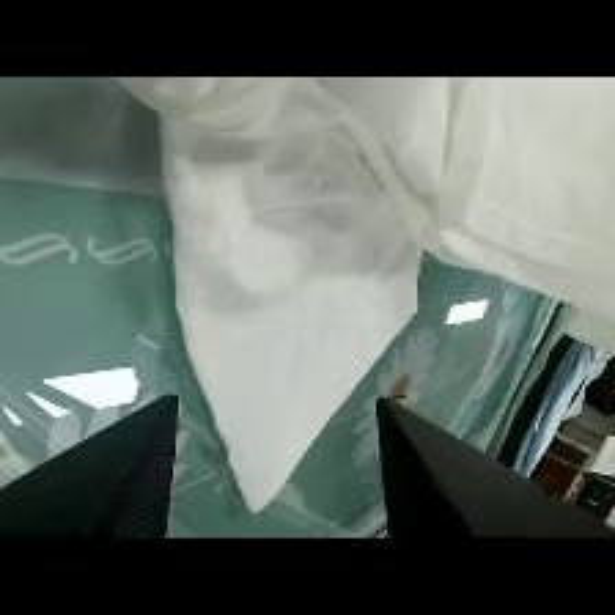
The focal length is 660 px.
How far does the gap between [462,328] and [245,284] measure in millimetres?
372

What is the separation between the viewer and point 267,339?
1.053 feet

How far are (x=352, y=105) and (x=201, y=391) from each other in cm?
14.5

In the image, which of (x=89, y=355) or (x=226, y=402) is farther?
(x=226, y=402)

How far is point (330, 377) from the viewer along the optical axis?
0.400 metres

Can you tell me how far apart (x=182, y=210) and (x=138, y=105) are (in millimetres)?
42

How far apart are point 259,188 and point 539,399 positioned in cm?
88.2

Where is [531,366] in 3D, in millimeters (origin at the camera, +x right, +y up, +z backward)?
(380, -75, -1021)

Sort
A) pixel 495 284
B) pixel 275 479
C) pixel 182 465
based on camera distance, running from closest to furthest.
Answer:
pixel 182 465 → pixel 275 479 → pixel 495 284

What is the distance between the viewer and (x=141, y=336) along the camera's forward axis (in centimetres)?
24.8

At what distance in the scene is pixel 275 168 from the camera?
0.274 m

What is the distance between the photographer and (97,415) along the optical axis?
0.246 m

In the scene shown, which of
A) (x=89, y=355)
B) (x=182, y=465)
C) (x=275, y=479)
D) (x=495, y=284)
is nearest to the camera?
(x=89, y=355)

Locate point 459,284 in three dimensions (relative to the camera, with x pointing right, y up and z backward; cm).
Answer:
(14.4, 2.8, -54.5)

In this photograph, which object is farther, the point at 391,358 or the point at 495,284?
the point at 495,284

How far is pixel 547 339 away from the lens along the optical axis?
1.020m

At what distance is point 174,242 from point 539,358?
35.44 inches

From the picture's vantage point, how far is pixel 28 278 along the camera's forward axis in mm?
197

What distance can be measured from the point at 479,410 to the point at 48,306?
2.356 feet

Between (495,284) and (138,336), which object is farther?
(495,284)

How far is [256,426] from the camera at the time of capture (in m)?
0.349

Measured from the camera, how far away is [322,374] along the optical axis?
389 millimetres

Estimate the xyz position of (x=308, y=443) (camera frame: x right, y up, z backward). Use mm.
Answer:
(15, -79, -418)
